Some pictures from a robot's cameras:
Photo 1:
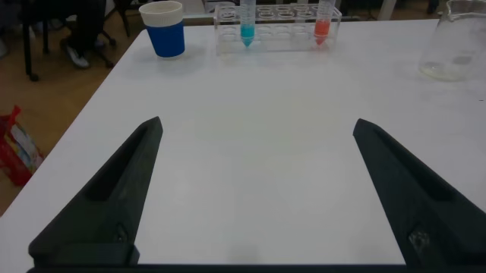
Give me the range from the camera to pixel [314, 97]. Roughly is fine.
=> 383mm
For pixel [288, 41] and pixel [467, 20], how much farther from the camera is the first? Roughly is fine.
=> 163mm
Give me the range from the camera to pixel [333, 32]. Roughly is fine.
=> 518mm
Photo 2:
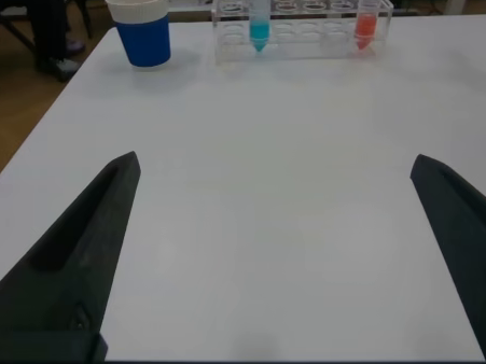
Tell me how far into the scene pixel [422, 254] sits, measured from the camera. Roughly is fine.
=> 258mm
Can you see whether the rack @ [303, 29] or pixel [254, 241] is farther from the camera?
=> The rack @ [303, 29]
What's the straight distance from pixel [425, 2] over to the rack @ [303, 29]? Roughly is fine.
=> 2951mm
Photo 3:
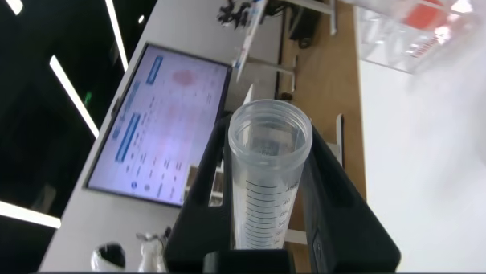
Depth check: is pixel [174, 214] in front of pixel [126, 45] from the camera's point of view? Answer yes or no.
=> Yes
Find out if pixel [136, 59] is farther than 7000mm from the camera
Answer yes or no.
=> No
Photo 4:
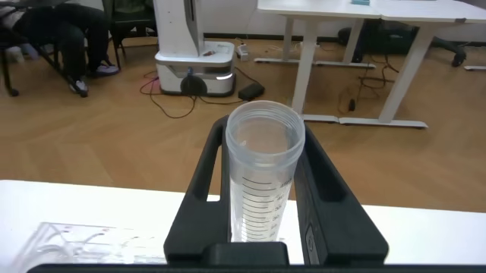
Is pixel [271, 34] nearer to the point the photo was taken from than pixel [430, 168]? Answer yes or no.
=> No
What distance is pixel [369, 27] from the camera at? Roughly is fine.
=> 2479mm
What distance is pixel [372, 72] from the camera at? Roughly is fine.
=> 2291mm
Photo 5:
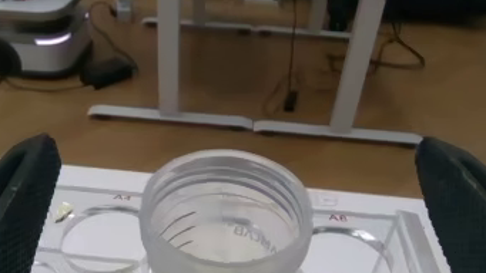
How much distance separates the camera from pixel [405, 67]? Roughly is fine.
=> 2217mm
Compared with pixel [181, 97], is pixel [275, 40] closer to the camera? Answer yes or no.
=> No
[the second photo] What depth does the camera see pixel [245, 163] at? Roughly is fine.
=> 338mm
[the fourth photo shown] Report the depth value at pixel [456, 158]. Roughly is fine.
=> 1418mm
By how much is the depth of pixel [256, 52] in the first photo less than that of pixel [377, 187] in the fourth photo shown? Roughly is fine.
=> 750mm
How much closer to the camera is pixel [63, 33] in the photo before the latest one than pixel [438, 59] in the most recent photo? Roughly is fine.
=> 756mm
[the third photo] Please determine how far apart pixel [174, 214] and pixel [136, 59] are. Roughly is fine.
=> 1962mm
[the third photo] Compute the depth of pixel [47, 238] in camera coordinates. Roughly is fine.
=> 5139mm
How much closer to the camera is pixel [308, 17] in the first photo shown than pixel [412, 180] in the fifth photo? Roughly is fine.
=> 1004mm
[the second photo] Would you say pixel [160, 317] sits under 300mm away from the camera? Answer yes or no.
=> Yes
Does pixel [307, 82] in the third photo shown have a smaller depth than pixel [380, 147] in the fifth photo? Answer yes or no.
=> No
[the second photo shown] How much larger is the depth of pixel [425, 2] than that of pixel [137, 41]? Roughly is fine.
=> 2356mm
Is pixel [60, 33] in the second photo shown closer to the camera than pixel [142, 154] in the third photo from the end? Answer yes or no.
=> Yes
